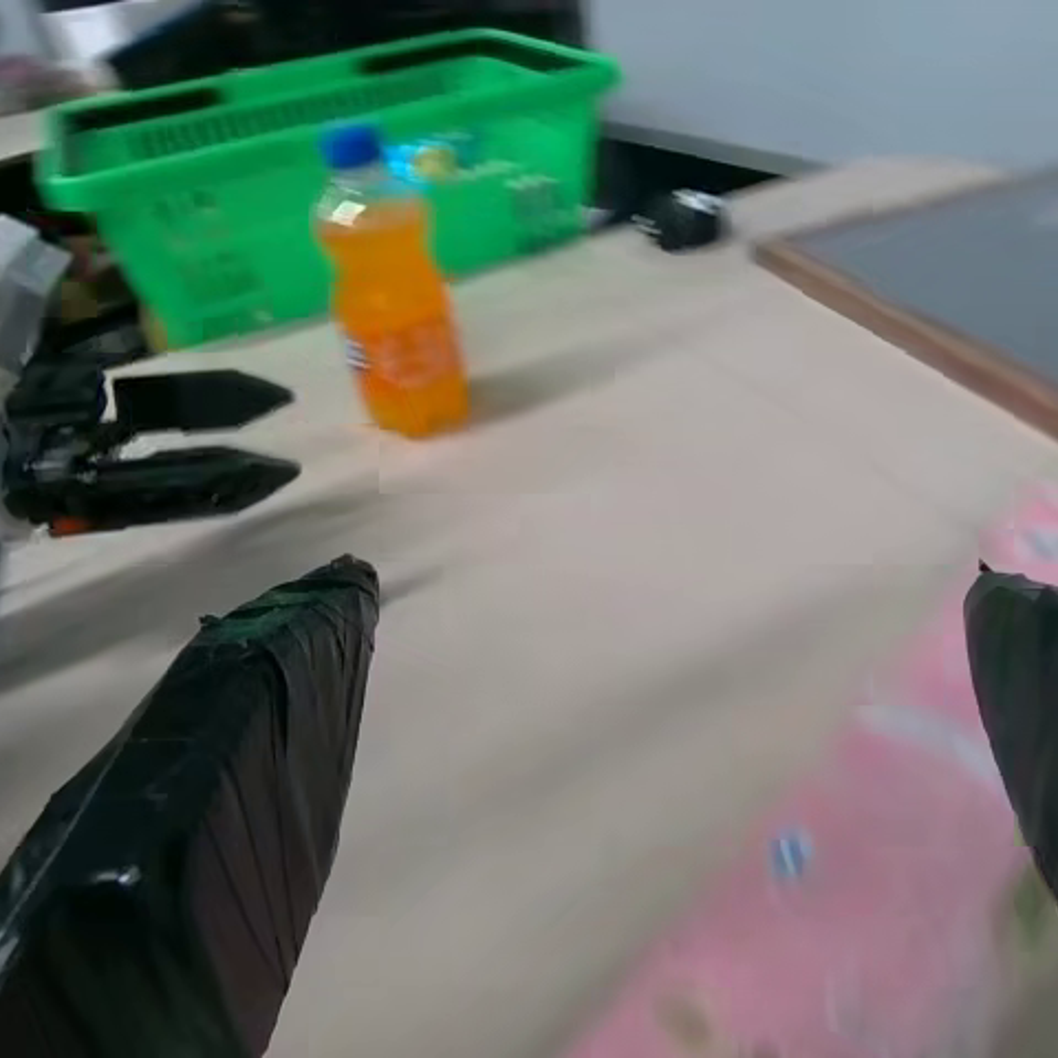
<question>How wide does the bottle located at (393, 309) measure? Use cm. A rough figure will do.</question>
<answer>5 centimeters wide.</answer>
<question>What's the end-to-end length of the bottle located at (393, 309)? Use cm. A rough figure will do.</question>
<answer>Best guess, 15 centimeters.</answer>
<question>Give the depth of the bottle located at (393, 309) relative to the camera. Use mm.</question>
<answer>Depth: 431 millimeters.</answer>
